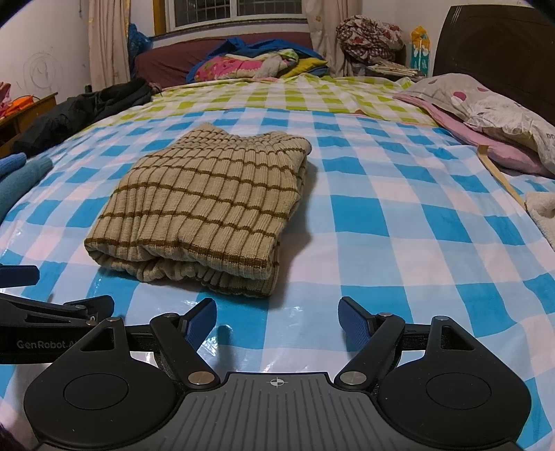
Query: Estimate depth: pixel (169, 126).
[A] 106.5 cm [B] 53.6 cm
Result: B
Query: Estimate depth: pixel (290, 62).
[A] 326.7 cm [B] 150.8 cm
Result: B
Query: Estimate depth: pixel (309, 191).
[A] 28.3 cm [B] 41.9 cm
Result: A
Query: Estimate depth: pixel (197, 229).
[A] 30.8 cm [B] 17.6 cm [C] 10.1 cm [D] 53.8 cm
Result: B
